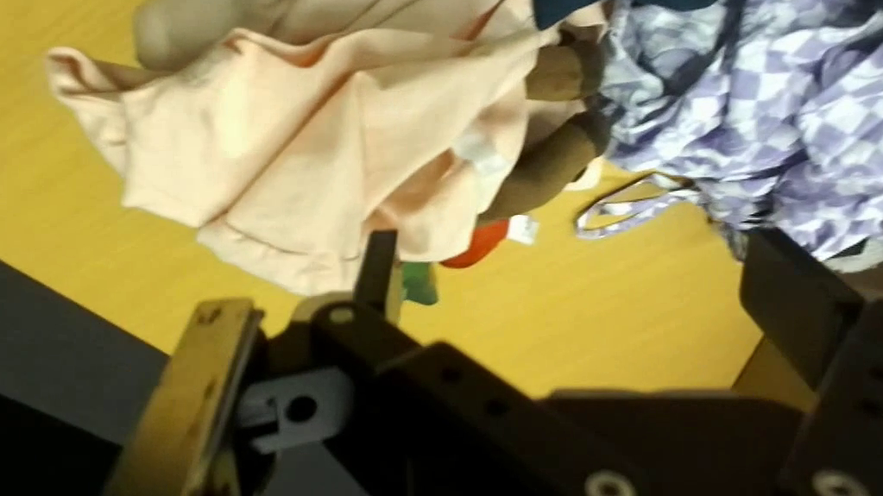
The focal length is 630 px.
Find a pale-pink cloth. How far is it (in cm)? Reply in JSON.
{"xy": [330, 126], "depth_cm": 24.2}
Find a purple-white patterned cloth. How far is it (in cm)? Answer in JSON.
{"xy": [802, 128], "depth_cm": 33.4}
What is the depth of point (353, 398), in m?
0.113
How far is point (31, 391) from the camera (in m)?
1.797
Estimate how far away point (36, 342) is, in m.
1.662
